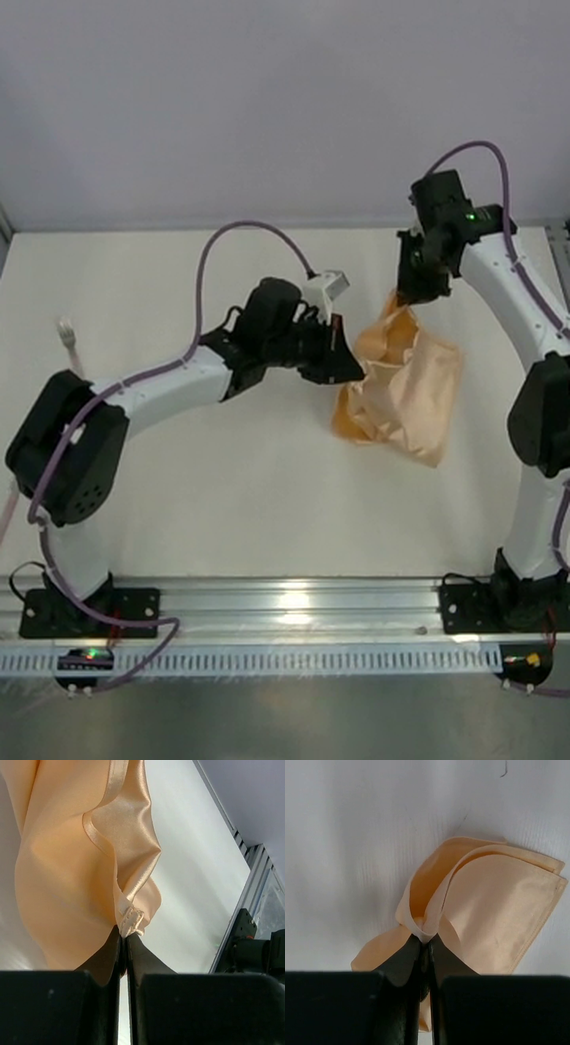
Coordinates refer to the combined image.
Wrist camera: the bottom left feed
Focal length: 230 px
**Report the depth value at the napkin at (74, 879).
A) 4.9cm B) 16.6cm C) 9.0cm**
B)

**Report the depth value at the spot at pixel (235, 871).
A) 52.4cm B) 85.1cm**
A)

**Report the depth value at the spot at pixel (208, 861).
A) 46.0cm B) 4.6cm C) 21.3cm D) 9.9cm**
A)

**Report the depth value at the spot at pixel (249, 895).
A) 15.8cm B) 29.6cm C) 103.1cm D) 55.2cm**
D)

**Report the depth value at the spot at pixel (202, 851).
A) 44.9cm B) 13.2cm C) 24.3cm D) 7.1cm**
A)

